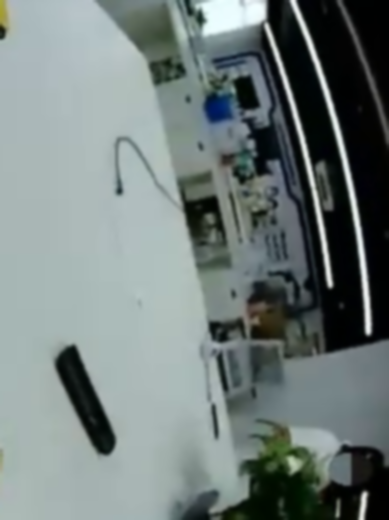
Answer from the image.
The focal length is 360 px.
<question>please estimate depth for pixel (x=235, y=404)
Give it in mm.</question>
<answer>2973 millimeters</answer>
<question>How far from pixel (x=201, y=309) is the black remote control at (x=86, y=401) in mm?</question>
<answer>806 millimeters</answer>
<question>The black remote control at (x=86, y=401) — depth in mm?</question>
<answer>384 millimeters</answer>
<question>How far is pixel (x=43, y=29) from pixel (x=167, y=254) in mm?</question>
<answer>588 millimeters</answer>
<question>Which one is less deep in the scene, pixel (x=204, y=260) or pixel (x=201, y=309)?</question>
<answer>Pixel (x=201, y=309)</answer>
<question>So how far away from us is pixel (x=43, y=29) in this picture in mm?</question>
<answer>437 millimeters</answer>
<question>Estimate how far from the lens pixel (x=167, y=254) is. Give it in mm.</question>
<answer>892 millimeters</answer>
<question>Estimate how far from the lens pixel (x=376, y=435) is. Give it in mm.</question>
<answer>2615 millimeters</answer>
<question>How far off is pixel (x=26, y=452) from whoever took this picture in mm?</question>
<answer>280 millimeters</answer>
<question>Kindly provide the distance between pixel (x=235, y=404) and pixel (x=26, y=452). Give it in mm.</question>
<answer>2944 millimeters</answer>
